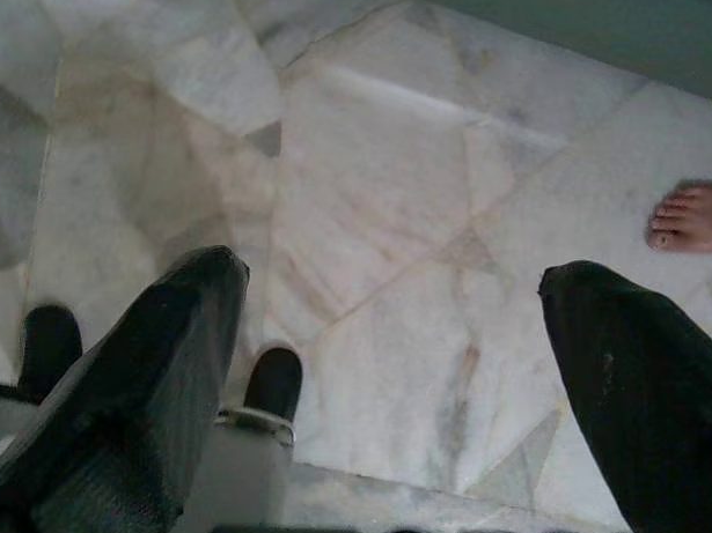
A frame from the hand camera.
Question: Estimate depth: the spot at pixel 420,72. Answer in cm. Round it. Reply in plain English.
Answer: The distance between the camera and the spot at pixel 420,72 comes out to 70 centimeters.

Question: Report the point-to-point distance between the spot at pixel 420,72 and the spot at pixel 394,463. Answer in cm. Round it. Reply in plain English.
Answer: Taking depth into account, the spot at pixel 420,72 and the spot at pixel 394,463 are 56 centimeters apart.

Question: The spot at pixel 325,257 from the spot at pixel 82,27, distance in cm? Round it. Reply in plain English.
Answer: A string stretched from the spot at pixel 325,257 to the spot at pixel 82,27 would measure 46 centimeters.

Question: depth of the spot at pixel 394,463
Answer in cm. Round it. Reply in plain English.
Answer: The spot at pixel 394,463 sits 66 centimeters from the camera.

Question: Quick one: depth of the spot at pixel 325,257 in cm? Round it. Reply in plain English.
Answer: The spot at pixel 325,257 sits 67 centimeters from the camera.

Question: So how far away from us is the spot at pixel 12,243 in this picture in cm? Round it. Reply in plain English.
Answer: Along the camera's viewing axis, the spot at pixel 12,243 is 62 centimeters out.

